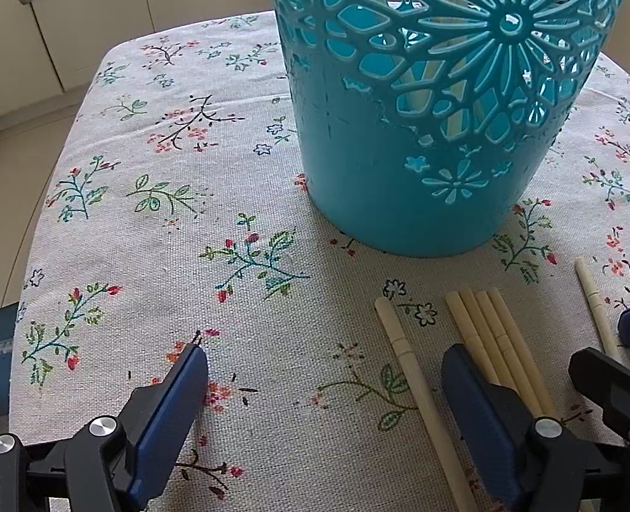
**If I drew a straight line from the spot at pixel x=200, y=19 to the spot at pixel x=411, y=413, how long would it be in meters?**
1.099 m

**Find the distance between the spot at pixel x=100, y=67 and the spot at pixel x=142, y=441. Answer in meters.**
0.300 m

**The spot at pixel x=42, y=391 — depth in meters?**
0.111 m

